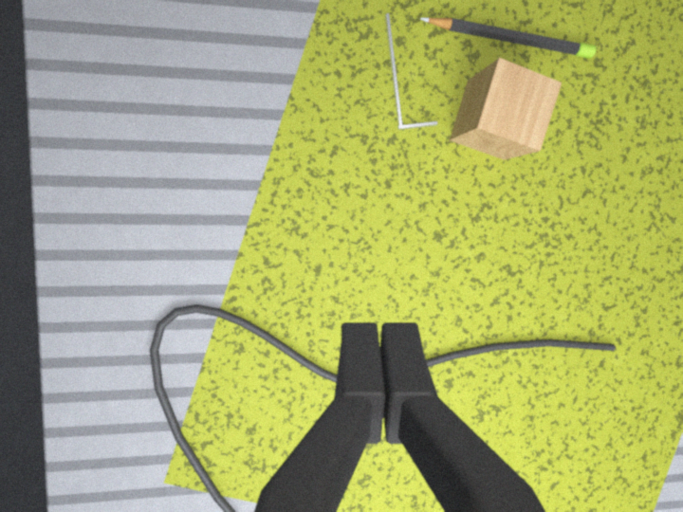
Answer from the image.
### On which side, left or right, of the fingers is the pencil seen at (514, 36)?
right

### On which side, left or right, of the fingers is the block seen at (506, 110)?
right

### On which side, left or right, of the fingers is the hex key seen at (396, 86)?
right

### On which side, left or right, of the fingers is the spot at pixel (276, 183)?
left

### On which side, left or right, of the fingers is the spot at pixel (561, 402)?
right

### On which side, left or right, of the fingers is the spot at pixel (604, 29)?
right

